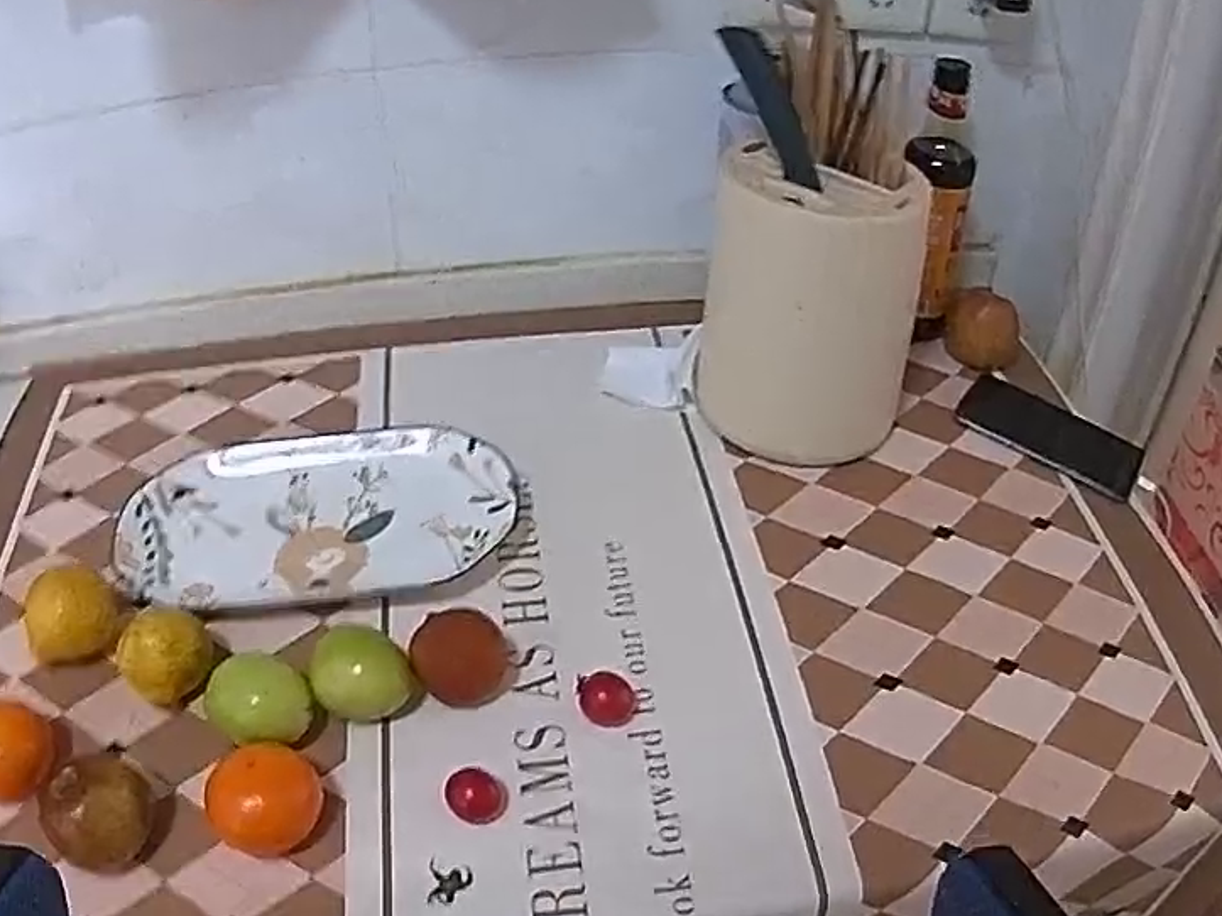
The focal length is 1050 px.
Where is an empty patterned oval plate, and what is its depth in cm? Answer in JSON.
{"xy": [328, 516], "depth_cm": 72.2}
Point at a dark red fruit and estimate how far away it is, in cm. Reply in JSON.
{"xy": [458, 658], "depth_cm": 59.3}
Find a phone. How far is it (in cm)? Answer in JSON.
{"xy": [1048, 435], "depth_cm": 75.3}
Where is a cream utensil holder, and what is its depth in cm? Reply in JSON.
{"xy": [808, 303], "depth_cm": 65.4}
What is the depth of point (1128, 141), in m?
0.690
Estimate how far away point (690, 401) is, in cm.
80.3
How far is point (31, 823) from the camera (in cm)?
56.1
